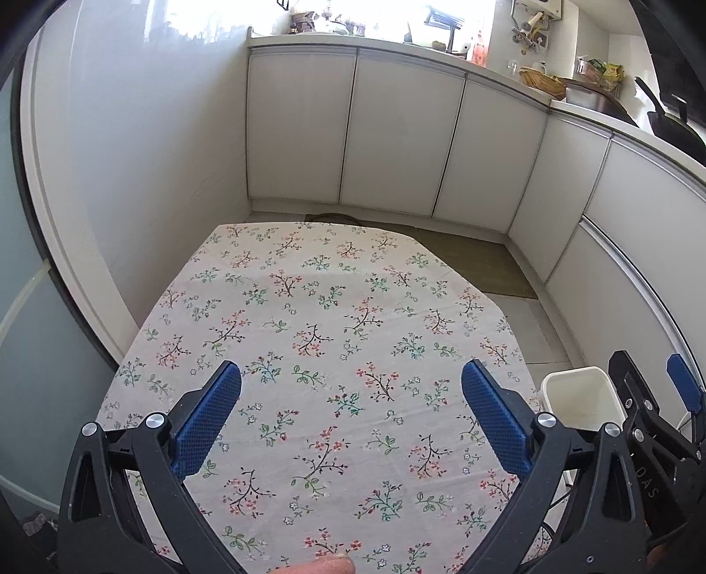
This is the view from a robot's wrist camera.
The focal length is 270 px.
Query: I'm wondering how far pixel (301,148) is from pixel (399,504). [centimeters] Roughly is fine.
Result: approximately 108 centimeters
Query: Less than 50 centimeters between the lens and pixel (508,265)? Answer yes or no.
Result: no
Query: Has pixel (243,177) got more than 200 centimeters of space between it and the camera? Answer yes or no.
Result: no
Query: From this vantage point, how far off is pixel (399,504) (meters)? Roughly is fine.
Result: approximately 0.21 meters
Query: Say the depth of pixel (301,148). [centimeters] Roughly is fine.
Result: approximately 94 centimeters
